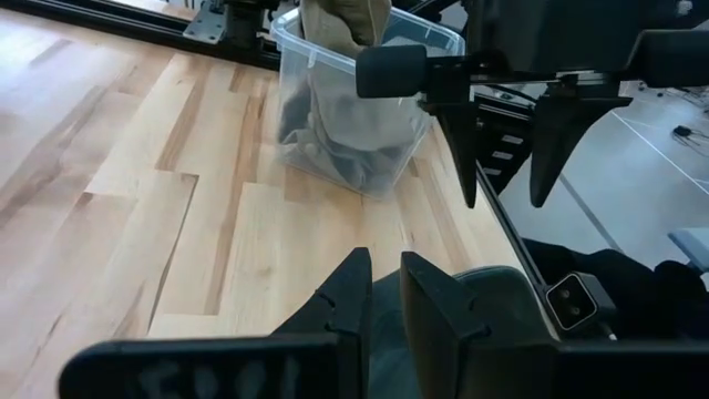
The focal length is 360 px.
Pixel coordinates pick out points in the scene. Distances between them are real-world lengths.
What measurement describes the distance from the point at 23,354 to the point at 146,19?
0.526m

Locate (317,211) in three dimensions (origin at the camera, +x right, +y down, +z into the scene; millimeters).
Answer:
(-43, 9, 383)

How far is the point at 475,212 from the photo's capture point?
18.30 inches

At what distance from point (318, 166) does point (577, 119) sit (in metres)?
0.271

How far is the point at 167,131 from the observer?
15.80 inches

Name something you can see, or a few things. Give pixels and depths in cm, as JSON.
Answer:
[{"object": "hat", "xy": [487, 310], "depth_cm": 6.8}]

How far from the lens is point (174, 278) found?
11.16 inches

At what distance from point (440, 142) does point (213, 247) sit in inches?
15.26

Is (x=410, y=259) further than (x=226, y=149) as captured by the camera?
No

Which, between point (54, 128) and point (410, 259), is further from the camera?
point (54, 128)

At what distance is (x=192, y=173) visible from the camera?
1.205 ft

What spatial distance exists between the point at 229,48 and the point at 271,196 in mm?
311

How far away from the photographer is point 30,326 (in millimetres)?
233

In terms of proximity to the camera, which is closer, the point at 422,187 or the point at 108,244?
the point at 108,244

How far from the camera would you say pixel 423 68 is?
7.70 inches

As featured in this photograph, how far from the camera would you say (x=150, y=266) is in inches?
11.22

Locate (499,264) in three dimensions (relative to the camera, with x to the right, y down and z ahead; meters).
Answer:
(0.162, 0.070, 0.409)

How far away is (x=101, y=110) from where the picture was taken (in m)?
0.394
